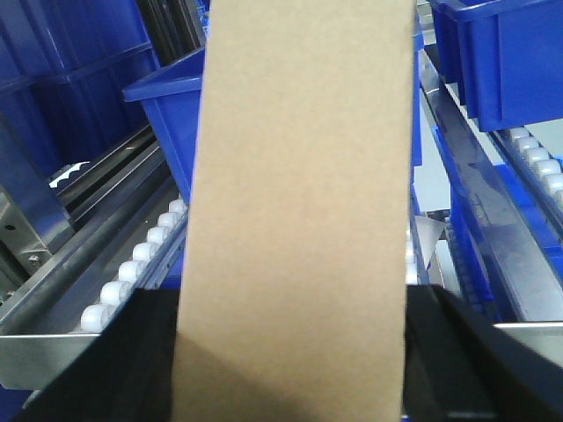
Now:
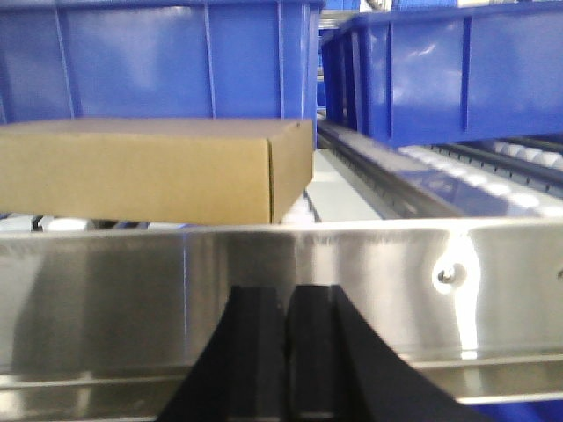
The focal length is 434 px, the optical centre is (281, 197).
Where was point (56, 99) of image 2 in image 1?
hidden
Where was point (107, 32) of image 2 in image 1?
hidden
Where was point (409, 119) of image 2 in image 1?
[522, 101]
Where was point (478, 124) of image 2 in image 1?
out of view
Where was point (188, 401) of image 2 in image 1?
on the gripper
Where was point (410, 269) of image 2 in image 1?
hidden
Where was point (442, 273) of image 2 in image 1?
hidden
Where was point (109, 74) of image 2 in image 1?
hidden
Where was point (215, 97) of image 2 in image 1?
hidden
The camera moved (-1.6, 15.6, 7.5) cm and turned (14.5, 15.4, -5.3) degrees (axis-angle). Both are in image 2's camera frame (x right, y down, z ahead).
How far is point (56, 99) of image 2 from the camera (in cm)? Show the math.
Same point in image 1: hidden, so can't triangulate
Depth by eye ~ 45.0 cm
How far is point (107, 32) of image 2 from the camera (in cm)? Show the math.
Same point in image 1: hidden, so can't triangulate
Depth by eye ~ 42.5 cm
